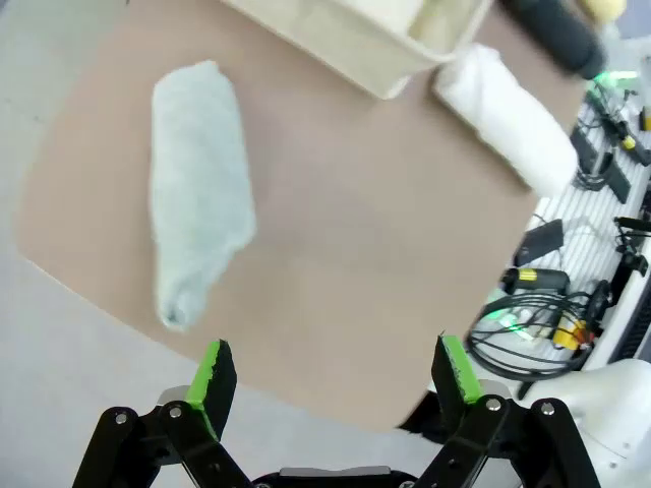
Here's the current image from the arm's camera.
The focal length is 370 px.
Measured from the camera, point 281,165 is 38.1 centimetres away.
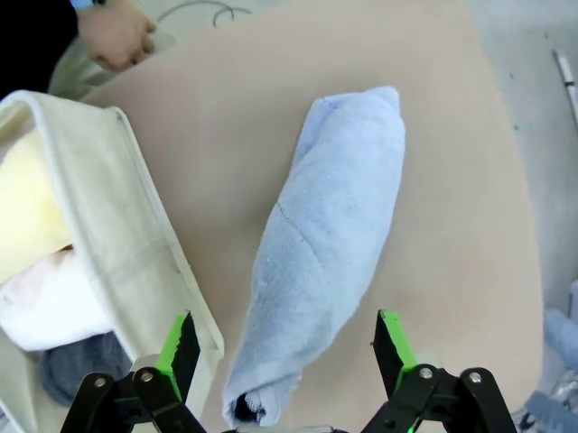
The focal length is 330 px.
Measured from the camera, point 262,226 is 29.6 centimetres away.
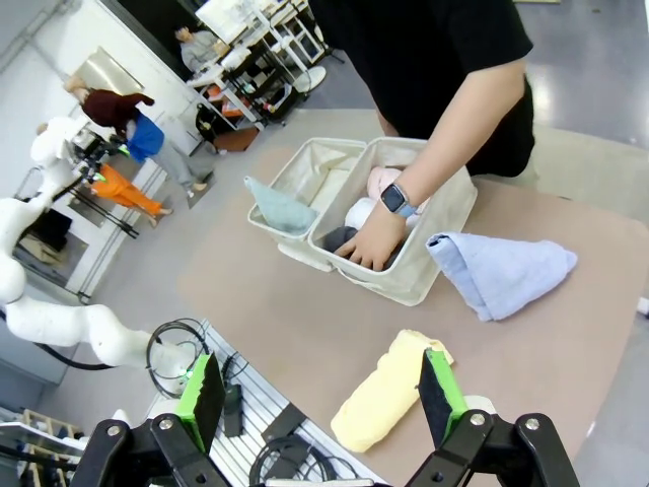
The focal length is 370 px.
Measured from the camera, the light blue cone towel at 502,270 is 48.0 centimetres away.
